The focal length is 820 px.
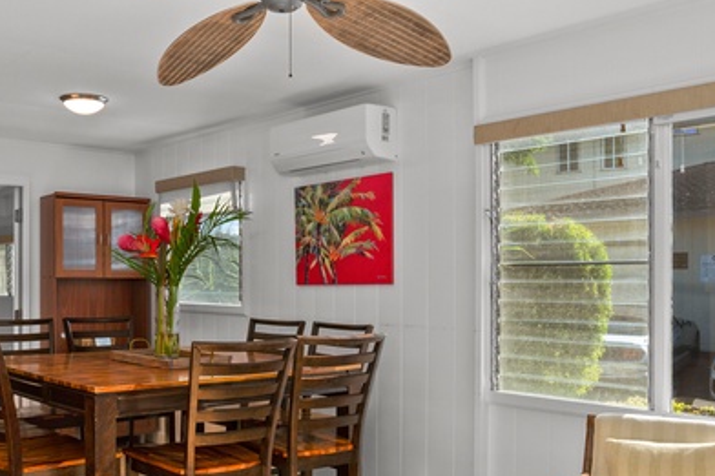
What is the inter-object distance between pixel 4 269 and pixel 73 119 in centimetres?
298

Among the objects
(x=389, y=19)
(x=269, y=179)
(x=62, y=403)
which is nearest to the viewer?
(x=389, y=19)

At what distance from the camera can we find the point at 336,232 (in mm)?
4797

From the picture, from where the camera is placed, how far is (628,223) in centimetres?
354

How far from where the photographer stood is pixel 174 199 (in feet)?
20.3

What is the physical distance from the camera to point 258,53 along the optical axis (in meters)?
3.94

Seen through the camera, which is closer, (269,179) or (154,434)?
(154,434)

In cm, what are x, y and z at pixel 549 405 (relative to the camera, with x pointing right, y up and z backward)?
(84, -75, -365)

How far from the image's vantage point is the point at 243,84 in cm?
458

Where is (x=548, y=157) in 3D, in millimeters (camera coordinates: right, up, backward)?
(844, 348, -3824)

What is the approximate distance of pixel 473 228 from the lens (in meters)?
4.07

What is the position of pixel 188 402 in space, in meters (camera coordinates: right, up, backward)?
(-0.63, -0.61, -2.95)

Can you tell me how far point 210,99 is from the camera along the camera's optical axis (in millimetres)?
4933

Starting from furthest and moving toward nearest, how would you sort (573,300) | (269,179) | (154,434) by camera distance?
(269,179) → (154,434) → (573,300)

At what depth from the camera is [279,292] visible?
5.23 meters

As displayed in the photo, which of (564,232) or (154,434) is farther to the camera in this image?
(154,434)

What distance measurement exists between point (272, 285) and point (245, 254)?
1.22 ft

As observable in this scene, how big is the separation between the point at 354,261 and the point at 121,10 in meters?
1.97

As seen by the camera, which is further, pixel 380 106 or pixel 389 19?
pixel 380 106

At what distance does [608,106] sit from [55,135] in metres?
4.13

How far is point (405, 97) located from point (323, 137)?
1.63 feet

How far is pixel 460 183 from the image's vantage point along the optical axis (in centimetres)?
417

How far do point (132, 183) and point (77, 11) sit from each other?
11.7 ft
